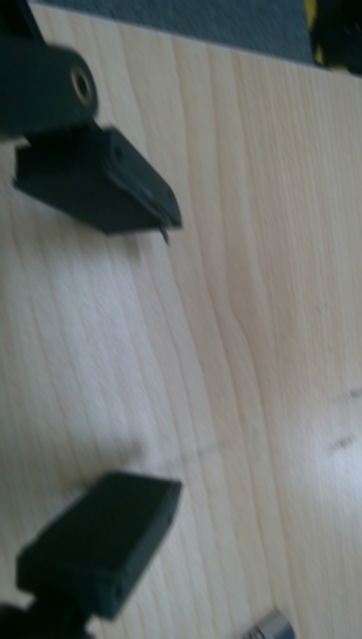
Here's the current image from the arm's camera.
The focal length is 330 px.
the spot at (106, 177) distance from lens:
61 mm
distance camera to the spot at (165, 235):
113 mm
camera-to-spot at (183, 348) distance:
117 mm
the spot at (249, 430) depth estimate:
129 mm
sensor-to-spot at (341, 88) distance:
156 mm
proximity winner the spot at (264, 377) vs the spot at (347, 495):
the spot at (264, 377)
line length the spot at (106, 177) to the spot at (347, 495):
170 mm
